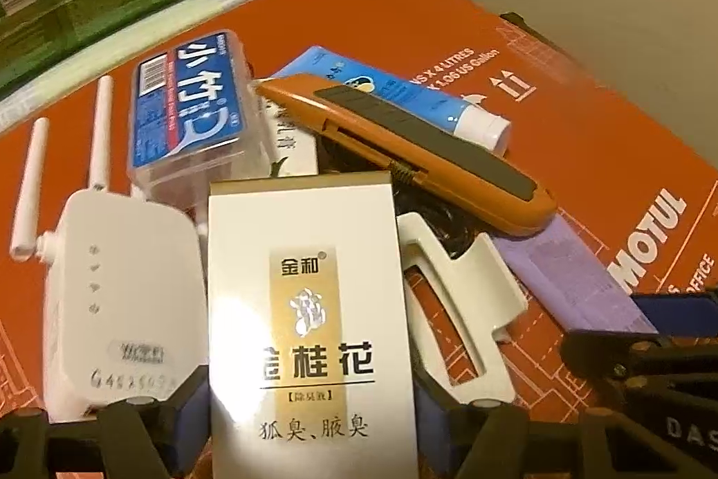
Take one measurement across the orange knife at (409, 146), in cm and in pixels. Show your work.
Physical size: about 13.7 cm
Edges: (283, 78), (549, 222)
Size in pixels = sqrt((549 - 283)^2 + (222 - 78)^2) = 302 px
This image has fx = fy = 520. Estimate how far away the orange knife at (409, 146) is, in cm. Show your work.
Depth = focal length * physical size / size in pixels = 520 * 13.7 / 302 = 23.6 cm
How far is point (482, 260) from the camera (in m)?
0.190
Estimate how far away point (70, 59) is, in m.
0.316
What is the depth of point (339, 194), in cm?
15.3
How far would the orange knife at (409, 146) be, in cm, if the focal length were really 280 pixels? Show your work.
Depth = focal length * physical size / size in pixels = 280 * 13.7 / 302 = 12.7 cm
